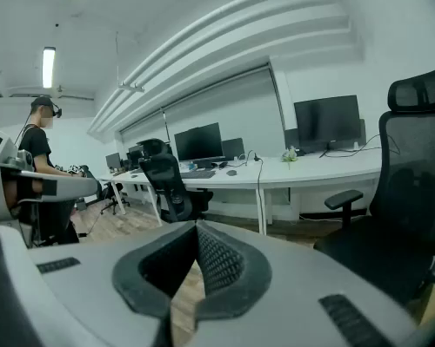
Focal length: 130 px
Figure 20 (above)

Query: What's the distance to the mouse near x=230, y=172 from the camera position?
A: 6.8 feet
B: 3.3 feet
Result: B
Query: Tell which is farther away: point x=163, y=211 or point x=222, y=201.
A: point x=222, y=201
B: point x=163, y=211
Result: A
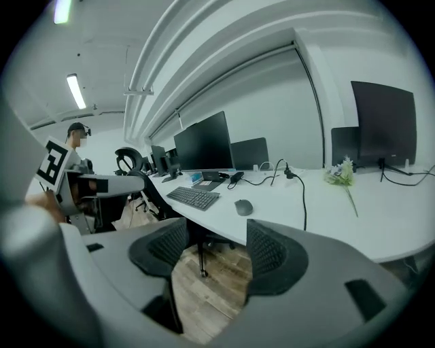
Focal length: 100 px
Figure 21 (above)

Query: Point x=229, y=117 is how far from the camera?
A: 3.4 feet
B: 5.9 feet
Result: A
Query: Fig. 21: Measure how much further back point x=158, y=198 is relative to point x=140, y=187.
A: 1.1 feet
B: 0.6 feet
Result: A
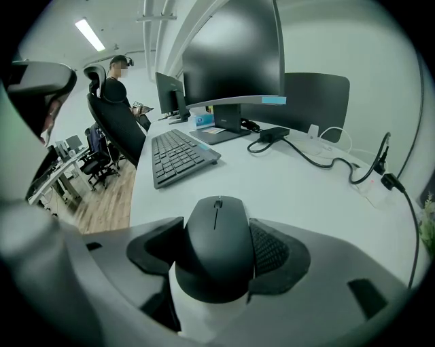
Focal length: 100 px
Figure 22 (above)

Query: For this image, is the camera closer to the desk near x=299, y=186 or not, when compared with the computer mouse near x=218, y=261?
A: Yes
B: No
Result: B
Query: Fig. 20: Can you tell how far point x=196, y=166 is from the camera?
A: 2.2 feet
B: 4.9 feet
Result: B
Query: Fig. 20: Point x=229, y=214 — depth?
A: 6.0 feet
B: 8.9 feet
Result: A
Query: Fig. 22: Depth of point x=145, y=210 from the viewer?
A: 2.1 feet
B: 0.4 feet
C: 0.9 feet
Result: B
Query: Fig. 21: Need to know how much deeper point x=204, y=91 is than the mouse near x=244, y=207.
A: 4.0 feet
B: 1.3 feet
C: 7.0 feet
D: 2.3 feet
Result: D
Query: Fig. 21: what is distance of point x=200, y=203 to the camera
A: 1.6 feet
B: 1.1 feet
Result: A
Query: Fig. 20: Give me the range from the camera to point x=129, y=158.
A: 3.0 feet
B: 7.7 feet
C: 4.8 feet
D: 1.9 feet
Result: B
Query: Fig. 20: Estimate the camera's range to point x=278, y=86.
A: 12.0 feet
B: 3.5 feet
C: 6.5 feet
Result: B
